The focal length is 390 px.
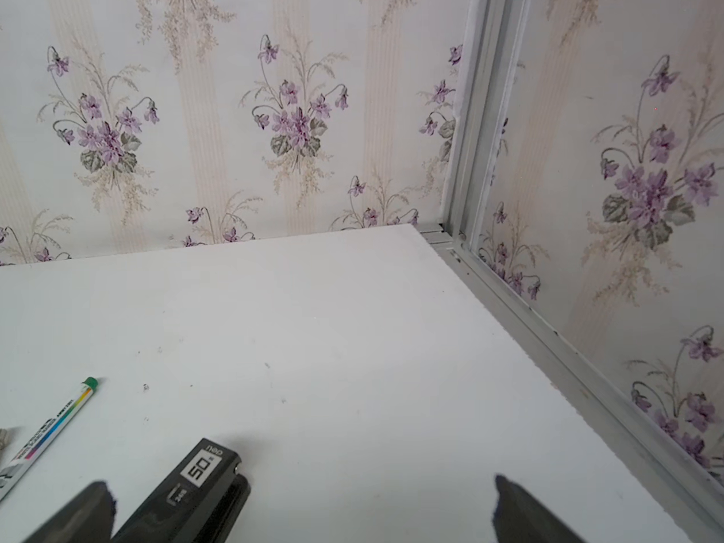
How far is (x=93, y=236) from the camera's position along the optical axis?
1.472ft

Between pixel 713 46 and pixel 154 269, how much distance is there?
18.98 inches

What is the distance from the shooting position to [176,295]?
366 mm

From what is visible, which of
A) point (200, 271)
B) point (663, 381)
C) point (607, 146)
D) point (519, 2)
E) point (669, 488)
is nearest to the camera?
point (669, 488)

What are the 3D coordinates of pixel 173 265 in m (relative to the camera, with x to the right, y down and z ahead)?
(-0.215, -0.006, 0.409)

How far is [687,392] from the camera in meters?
0.313

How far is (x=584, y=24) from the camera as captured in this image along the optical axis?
0.388m

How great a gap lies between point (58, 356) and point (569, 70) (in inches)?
20.18

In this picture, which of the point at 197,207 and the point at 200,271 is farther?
the point at 197,207

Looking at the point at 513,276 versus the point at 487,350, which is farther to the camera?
the point at 513,276

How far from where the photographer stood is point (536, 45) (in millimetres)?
438

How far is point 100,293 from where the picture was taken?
1.168 ft

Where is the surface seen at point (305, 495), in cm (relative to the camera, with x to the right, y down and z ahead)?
(-3.3, 12.0, 21.7)

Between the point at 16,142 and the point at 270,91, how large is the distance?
0.980 ft

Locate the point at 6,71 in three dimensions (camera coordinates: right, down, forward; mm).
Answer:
(-379, -200, 355)

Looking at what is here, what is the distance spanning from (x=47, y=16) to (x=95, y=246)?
0.238 meters

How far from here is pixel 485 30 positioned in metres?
0.484

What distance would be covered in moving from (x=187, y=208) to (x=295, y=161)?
151 mm

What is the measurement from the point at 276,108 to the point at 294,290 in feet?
0.707

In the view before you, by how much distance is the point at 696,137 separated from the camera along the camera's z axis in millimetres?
303

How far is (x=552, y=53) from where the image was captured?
42.1 centimetres

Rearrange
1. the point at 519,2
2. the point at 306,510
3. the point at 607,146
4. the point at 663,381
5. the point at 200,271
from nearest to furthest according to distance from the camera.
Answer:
the point at 306,510 → the point at 663,381 → the point at 607,146 → the point at 200,271 → the point at 519,2

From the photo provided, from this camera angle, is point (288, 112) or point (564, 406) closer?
point (564, 406)
